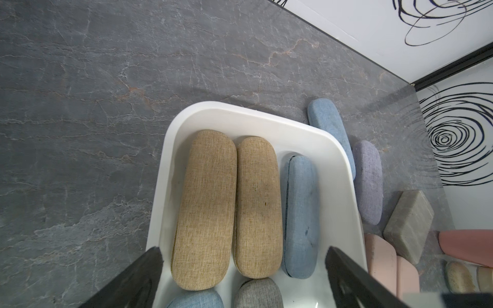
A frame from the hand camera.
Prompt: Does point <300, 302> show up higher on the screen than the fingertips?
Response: no

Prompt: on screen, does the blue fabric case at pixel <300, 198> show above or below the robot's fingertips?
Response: above

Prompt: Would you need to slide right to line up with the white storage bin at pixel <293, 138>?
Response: yes

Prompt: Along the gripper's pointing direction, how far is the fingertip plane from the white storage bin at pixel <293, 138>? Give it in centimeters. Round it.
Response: 17 cm

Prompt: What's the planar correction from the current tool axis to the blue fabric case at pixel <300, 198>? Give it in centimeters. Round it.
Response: 8 cm to the right, 7 cm down

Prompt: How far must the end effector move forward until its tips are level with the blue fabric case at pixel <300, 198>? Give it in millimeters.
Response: 127 mm

